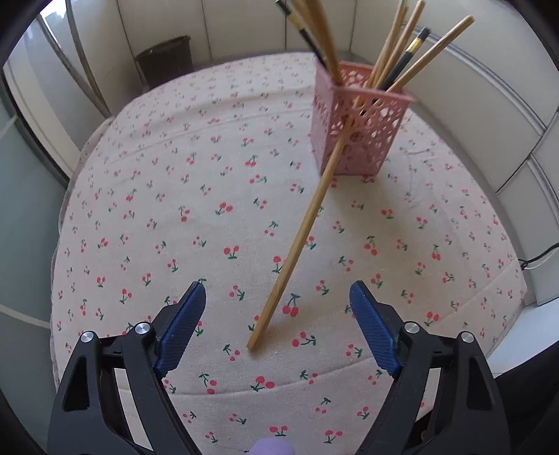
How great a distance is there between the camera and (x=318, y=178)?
216mm

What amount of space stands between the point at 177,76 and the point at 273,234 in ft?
2.950

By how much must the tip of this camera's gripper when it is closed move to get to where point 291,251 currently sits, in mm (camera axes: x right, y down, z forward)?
(8, -19, 18)

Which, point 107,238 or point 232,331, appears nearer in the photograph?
point 232,331

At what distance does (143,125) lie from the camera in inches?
11.03

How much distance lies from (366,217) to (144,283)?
8.53 inches

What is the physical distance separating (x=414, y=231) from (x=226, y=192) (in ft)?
0.632

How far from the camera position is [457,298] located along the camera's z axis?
0.151 meters

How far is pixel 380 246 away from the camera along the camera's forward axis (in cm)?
18.0

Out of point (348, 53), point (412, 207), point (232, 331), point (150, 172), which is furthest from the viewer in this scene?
point (348, 53)

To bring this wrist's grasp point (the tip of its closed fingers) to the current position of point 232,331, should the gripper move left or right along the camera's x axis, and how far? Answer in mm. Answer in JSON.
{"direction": "left", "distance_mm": 36}

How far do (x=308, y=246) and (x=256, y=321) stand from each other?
2.93 inches

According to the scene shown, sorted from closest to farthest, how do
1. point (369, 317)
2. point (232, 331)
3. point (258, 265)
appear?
1. point (369, 317)
2. point (232, 331)
3. point (258, 265)

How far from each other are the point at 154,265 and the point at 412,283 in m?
0.236

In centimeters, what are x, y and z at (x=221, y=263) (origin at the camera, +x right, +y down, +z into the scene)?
(-4.9, 2.9, 17.5)

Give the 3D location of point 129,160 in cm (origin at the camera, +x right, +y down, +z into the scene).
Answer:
(-21.6, -9.8, 24.2)

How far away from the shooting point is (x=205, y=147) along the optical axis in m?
0.242

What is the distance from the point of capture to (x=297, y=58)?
1.243 feet

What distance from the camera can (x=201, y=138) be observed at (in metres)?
0.251

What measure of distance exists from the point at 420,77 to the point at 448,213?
81.5 cm

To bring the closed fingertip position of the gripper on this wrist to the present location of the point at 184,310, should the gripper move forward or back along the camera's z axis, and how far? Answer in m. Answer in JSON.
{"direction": "back", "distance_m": 0.045}

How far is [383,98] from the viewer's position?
131 mm

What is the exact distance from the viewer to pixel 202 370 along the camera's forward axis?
13.2cm

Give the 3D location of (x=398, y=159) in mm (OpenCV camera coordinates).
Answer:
(149, -88, 232)

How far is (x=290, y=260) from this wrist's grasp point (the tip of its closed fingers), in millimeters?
23

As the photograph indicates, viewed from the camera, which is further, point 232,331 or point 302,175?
point 302,175
